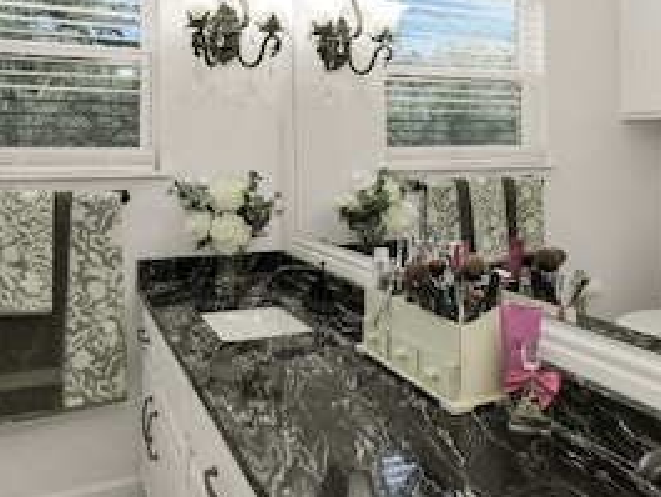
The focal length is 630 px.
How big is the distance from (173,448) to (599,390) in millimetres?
1124

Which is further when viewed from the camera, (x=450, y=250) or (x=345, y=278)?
(x=345, y=278)

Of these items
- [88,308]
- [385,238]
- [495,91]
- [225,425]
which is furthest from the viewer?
[88,308]

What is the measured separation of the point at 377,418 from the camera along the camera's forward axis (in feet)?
4.05

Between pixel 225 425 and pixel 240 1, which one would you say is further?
pixel 240 1

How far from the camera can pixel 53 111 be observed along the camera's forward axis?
223 cm

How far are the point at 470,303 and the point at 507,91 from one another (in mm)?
497

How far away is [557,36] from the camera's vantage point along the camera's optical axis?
1.23 metres

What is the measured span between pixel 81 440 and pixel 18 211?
873mm

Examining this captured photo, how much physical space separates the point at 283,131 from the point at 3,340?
123 cm

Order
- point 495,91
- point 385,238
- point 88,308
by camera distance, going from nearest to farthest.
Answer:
1. point 495,91
2. point 385,238
3. point 88,308

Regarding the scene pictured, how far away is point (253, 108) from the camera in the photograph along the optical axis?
2472 mm

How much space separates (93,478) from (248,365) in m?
1.25

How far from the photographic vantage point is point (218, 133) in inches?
95.6

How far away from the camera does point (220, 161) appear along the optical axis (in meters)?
2.45

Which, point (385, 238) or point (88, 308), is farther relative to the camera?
point (88, 308)

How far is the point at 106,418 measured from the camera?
2.44 meters

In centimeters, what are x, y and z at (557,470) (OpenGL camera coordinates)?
(36, -33, -102)

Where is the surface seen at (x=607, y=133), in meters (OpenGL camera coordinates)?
(0.51, 0.22, -1.12)

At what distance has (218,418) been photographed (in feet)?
4.06

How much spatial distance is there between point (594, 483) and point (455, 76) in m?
0.98

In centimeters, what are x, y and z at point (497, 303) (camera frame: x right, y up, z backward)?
(34, -10, -127)

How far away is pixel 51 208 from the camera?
215 cm
